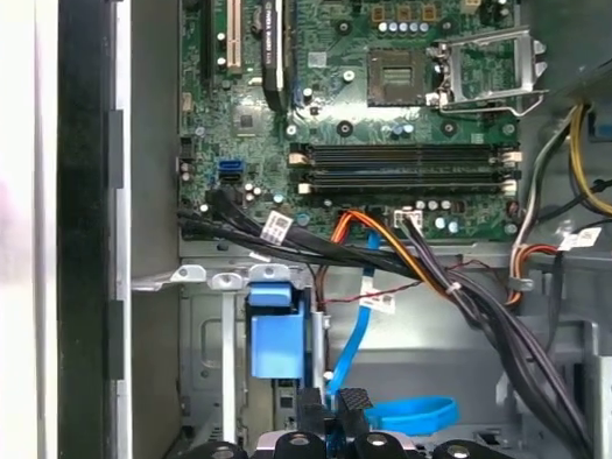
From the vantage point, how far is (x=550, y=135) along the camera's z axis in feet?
1.118

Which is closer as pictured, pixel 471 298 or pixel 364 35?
pixel 471 298

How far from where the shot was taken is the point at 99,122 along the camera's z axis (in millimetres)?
177

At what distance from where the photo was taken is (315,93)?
1.100 feet

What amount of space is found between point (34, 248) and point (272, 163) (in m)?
0.198

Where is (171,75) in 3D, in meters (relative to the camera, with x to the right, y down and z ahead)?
(-0.093, -0.107, 0.319)

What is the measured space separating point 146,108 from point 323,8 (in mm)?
160

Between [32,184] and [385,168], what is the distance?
27.0 centimetres

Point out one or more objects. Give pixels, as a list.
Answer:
- blue cable [408,414]

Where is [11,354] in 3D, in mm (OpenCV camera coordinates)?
(-229, 97, 352)

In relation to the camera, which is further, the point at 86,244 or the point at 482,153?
the point at 482,153

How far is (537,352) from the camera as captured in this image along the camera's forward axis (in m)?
0.249

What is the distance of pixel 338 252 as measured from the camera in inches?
10.60

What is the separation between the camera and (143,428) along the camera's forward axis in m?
0.252

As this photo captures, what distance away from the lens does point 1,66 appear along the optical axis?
35.5cm

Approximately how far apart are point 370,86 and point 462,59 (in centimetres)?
6.9

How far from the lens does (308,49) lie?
337 millimetres

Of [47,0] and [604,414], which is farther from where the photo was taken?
[47,0]
